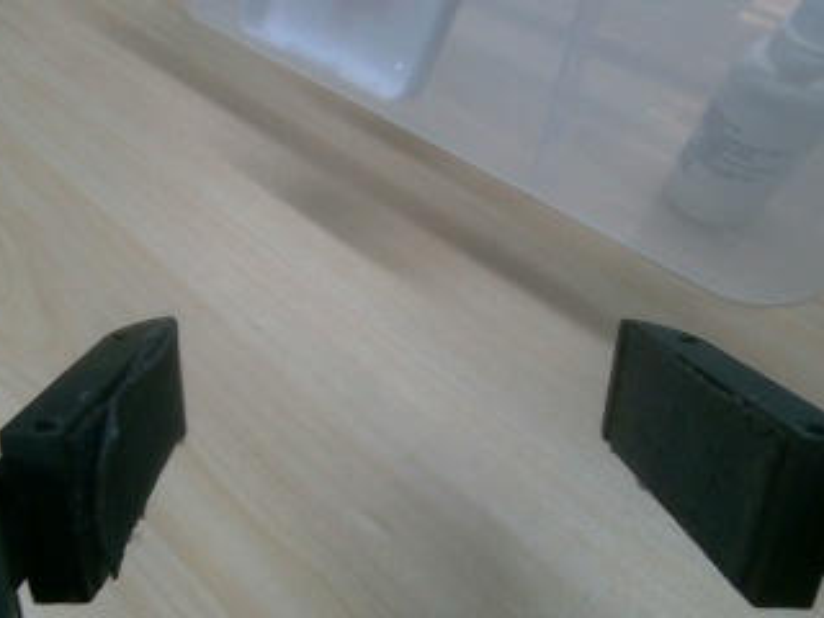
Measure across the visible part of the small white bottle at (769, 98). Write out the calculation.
Real span ≈ 3.0 cm
Endpoints: (733, 64), (814, 140)
Span in the image = sqrt((814 - 733)^2 + (140 - 64)^2) = 111 px
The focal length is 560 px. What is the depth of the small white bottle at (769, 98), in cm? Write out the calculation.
Distance = focal length * real span / span in the image = 560 * 3.0 / 111 = 15.1 cm
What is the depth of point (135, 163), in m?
0.229
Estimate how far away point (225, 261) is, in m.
0.199
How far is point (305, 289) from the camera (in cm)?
19.0
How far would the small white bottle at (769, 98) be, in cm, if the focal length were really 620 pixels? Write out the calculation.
Distance = focal length * real span / span in the image = 620 * 3.0 / 111 = 16.8 cm
